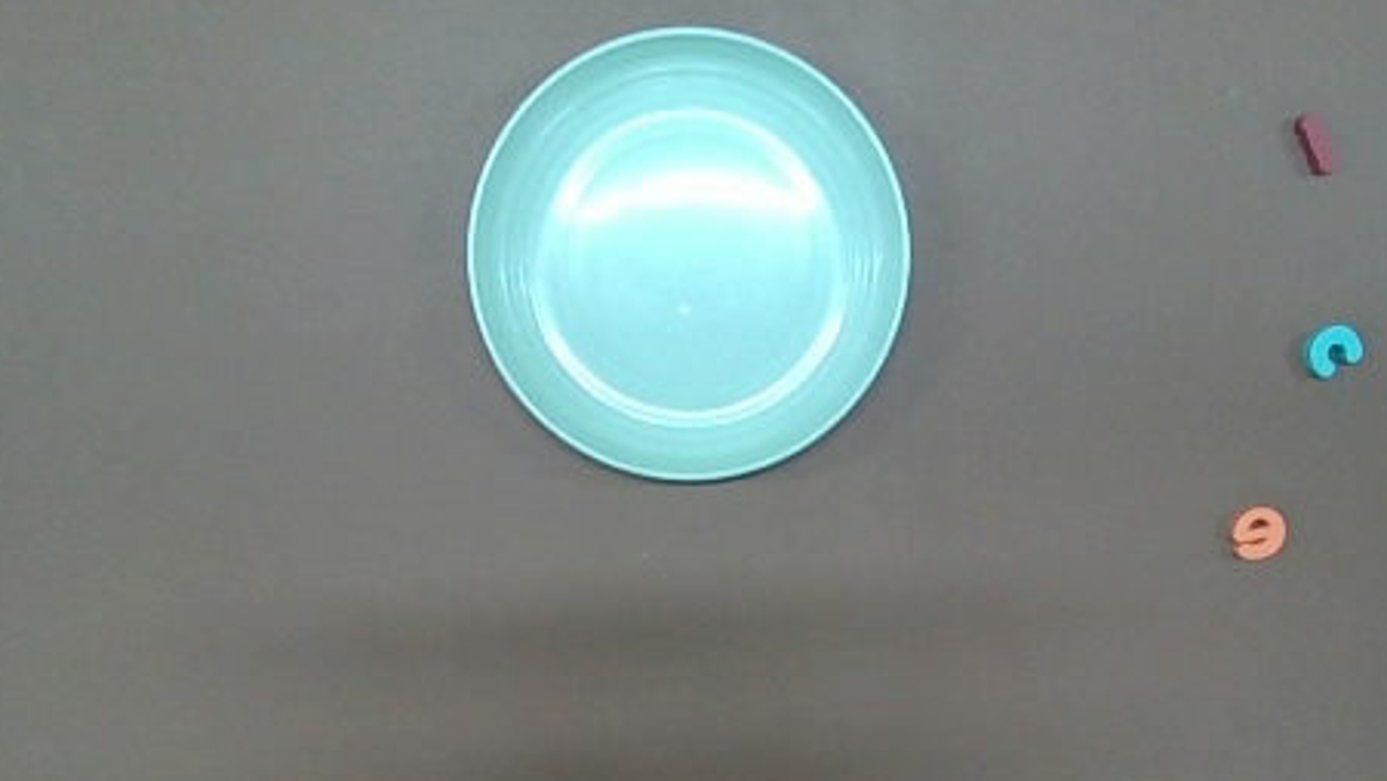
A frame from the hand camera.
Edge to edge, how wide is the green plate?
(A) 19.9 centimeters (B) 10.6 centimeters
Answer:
A
